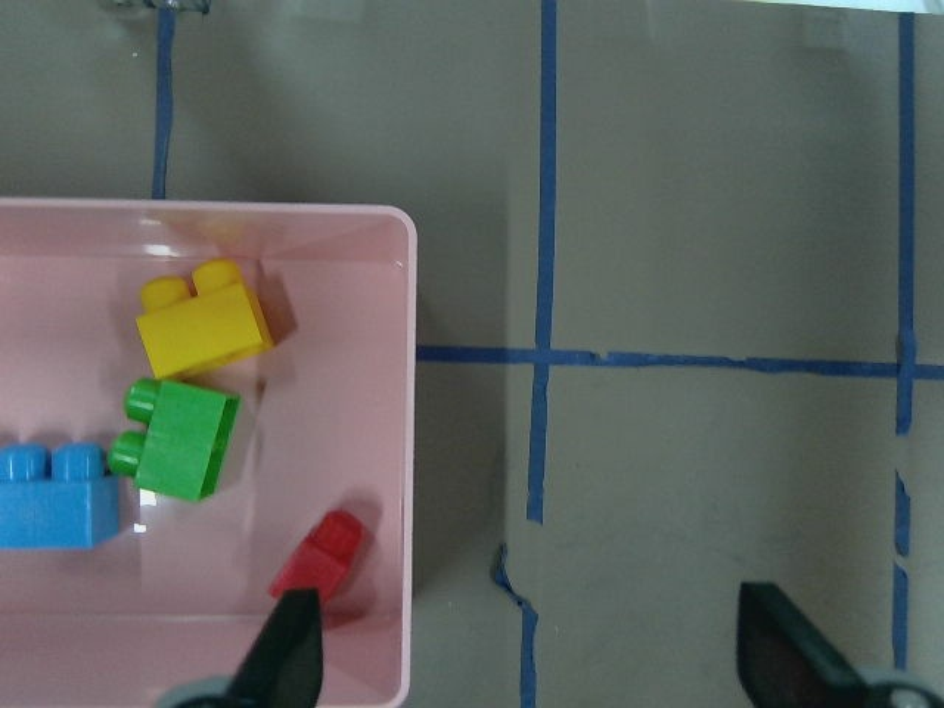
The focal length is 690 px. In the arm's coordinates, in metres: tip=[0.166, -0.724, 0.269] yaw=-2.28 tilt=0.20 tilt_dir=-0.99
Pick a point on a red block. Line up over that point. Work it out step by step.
Red block: pixel (319, 564)
Going straight down, the gripper lands at: (476, 489)
Gap right in the picture ≈ -0.091 m
Gap up in the picture ≈ -0.036 m
Picture right, in the arm's axes = (cos(yaw), sin(yaw)) = (cos(-2.28), sin(-2.28)) = (-0.651, -0.759)
Picture up, in the arm's axes = (-sin(yaw), cos(yaw)) = (0.759, -0.651)
Move = gap right × picture right + gap up × picture up = -0.091 × (-0.651, -0.759) + (-0.036) × (0.759, -0.651) = (0.032, 0.093) m
Goal = tip + move = (0.166, -0.724) + (0.032, 0.093) = (0.198, -0.631) m
Distance to move = √(0.032² + 0.093²) = 0.098 m
Lined up to begin with (within 0.02 m)? 0.098 ≥ 0.02, so no
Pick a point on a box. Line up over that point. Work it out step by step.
Box: pixel (149, 612)
Going straight down, the gripper lands at: (476, 489)
Gap right in the picture ≈ -0.197 m
Gap up in the picture ≈ -0.069 m
Picture right, in the arm's axes = (cos(yaw), sin(yaw)) = (cos(-2.28), sin(-2.28)) = (-0.651, -0.759)
Picture up, in the arm's axes = (-sin(yaw), cos(yaw)) = (0.759, -0.651)
Move = gap right × picture right + gap up × picture up = -0.197 × (-0.651, -0.759) + (-0.069) × (0.759, -0.651) = (0.076, 0.194) m
Goal = tip + move = (0.166, -0.724) + (0.076, 0.194) = (0.242, -0.530) m
Distance to move = √(0.076² + 0.194²) = 0.208 m
Lined up to begin with (within 0.02 m)? 0.208 ≥ 0.02, so no
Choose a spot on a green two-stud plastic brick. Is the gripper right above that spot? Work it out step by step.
Green two-stud plastic brick: pixel (174, 460)
Going straight down, the gripper lands at: (476, 489)
Gap right in the picture ≈ -0.168 m
Gap up in the picture ≈ 0.023 m
Picture right, in the arm's axes = (cos(yaw), sin(yaw)) = (cos(-2.28), sin(-2.28)) = (-0.651, -0.759)
Picture up, in the arm's axes = (-sin(yaw), cos(yaw)) = (0.759, -0.651)
Move = gap right × picture right + gap up × picture up = -0.168 × (-0.651, -0.759) + 0.023 × (0.759, -0.651) = (0.127, 0.113) m
Goal = tip + move = (0.166, -0.724) + (0.127, 0.113) = (0.293, -0.611) m
Distance to move = √(0.127² + 0.113²) = 0.170 m
Lined up (within 0.02 m)? 0.170 ≥ 0.02, so no
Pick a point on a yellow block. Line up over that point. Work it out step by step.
Yellow block: pixel (192, 335)
Going straight down, the gripper lands at: (476, 489)
Gap right in the picture ≈ -0.158 m
Gap up in the picture ≈ 0.092 m
Picture right, in the arm's axes = (cos(yaw), sin(yaw)) = (cos(-2.28), sin(-2.28)) = (-0.651, -0.759)
Picture up, in the arm's axes = (-sin(yaw), cos(yaw)) = (0.759, -0.651)
Move = gap right × picture right + gap up × picture up = -0.158 × (-0.651, -0.759) + 0.092 × (0.759, -0.651) = (0.173, 0.060) m
Goal = tip + move = (0.166, -0.724) + (0.173, 0.060) = (0.339, -0.664) m
Distance to move = √(0.173² + 0.060²) = 0.183 m
Lined up to begin with (within 0.02 m)? 0.183 ≥ 0.02, so no
